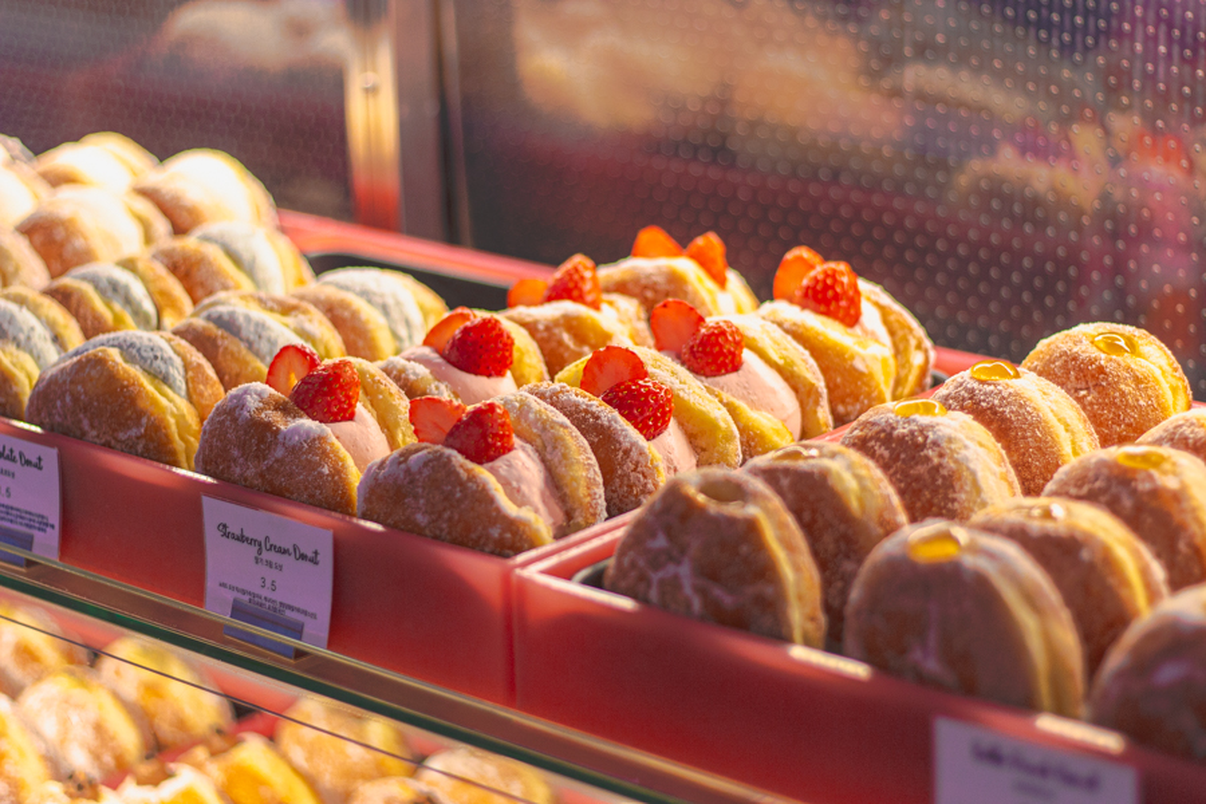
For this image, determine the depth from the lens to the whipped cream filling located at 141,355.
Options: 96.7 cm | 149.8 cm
96.7 cm

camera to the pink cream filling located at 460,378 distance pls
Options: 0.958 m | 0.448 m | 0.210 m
0.958 m

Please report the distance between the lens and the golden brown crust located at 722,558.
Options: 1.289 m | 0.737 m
0.737 m

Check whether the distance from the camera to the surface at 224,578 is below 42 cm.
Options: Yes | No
No

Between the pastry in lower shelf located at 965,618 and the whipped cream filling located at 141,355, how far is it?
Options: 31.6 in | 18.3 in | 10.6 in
18.3 in

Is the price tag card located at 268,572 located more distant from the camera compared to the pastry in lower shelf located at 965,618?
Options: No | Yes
Yes

